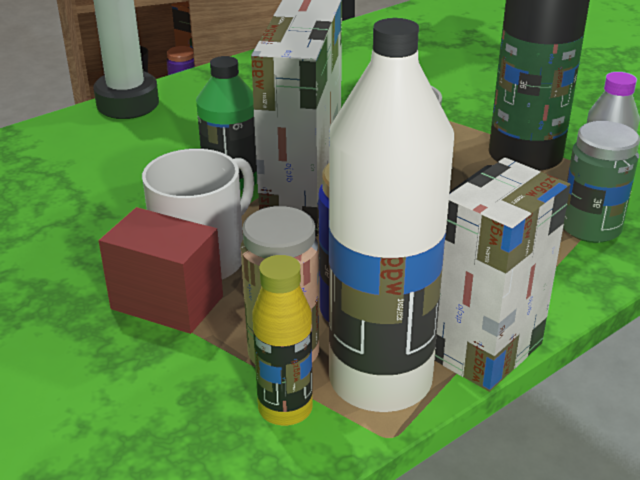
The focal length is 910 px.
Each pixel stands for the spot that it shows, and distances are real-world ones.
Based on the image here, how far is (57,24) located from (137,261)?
2.978 m

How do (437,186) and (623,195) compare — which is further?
(623,195)

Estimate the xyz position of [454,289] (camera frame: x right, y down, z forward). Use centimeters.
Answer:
(10.8, 4.0, 73.5)

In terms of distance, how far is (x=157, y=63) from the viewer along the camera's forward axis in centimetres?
248.8

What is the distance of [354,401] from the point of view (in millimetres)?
746

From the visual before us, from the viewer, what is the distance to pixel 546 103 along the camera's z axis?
3.296ft

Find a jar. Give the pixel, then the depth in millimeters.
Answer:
[600,180], 888 millimeters

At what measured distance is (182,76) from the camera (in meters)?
1.270

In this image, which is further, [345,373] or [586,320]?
[586,320]

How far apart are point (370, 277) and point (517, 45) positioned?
0.430 metres

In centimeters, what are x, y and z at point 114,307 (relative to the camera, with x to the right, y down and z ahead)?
(-19.1, 6.3, 84.8)

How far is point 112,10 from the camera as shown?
1098mm

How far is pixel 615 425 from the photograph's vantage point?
5.905 feet

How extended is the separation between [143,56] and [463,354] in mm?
1721

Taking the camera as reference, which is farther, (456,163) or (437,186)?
(456,163)

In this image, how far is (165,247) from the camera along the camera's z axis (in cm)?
79.7

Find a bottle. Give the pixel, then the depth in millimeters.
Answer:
(282, 343), 681 millimeters

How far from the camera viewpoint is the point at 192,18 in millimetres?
2136

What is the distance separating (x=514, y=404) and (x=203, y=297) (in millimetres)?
1169
